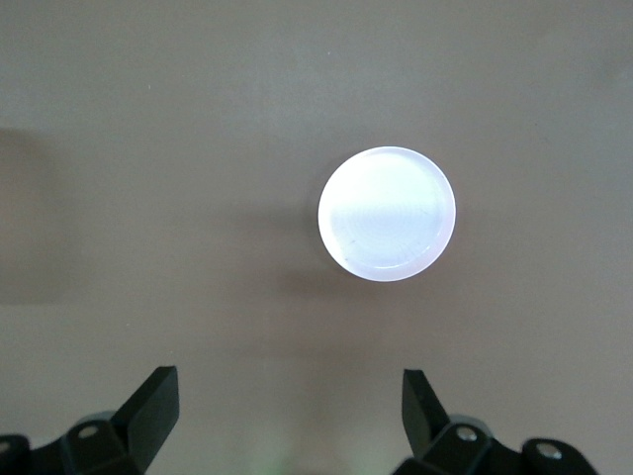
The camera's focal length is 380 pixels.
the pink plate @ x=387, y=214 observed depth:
52 cm
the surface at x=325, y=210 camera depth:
52 cm
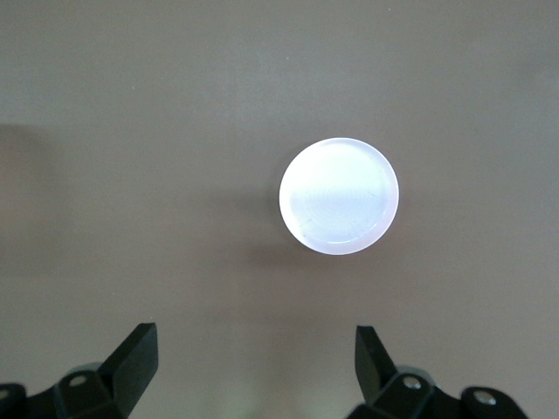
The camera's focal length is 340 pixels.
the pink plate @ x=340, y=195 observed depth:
53 cm
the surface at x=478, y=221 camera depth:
54 cm
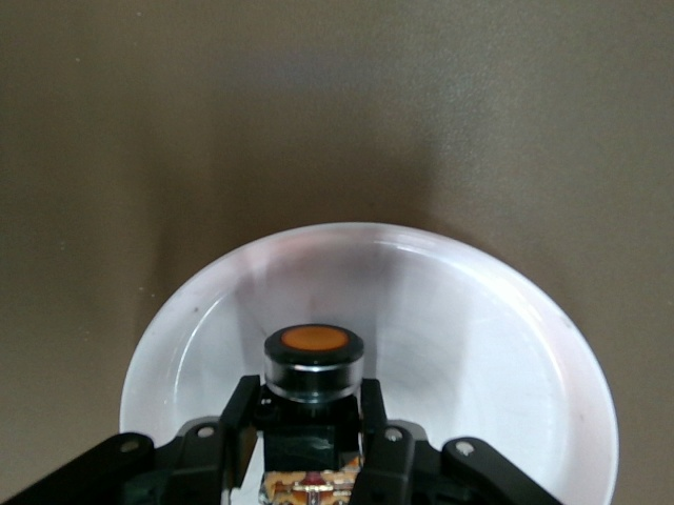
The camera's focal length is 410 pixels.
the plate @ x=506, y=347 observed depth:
15 cm
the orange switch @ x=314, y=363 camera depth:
13 cm
